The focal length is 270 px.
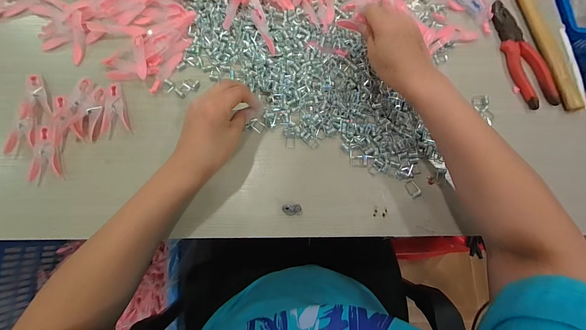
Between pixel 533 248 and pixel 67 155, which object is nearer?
pixel 533 248

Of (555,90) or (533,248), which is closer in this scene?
(533,248)

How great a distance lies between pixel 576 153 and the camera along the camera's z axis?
40.5 centimetres

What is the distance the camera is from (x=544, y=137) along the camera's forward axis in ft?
1.33

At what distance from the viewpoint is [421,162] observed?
0.38 metres

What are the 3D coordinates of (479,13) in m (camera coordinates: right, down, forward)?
(0.301, -0.244, 0.434)

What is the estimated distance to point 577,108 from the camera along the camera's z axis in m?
0.39

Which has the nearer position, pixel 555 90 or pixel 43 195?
pixel 43 195

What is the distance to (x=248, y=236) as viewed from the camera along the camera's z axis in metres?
0.35

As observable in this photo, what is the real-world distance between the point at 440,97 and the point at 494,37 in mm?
244

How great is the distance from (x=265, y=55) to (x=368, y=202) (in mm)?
259

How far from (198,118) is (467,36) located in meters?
0.44

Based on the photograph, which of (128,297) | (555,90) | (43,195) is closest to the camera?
(128,297)

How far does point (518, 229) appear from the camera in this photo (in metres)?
0.26

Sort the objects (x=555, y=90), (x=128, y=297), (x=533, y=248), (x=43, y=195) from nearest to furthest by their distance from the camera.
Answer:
(x=533, y=248) < (x=128, y=297) < (x=43, y=195) < (x=555, y=90)

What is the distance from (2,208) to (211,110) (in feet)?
1.04

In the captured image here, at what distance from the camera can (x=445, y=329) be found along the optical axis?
43.0 cm

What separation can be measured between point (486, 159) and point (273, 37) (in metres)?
0.32

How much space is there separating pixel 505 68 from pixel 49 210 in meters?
0.69

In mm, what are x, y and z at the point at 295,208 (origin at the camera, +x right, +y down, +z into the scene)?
(3, 55, 344)

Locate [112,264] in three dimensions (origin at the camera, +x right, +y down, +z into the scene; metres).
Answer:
(-0.181, 0.100, 0.270)

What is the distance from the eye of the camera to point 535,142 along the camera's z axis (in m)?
0.41

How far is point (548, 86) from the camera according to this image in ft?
1.31
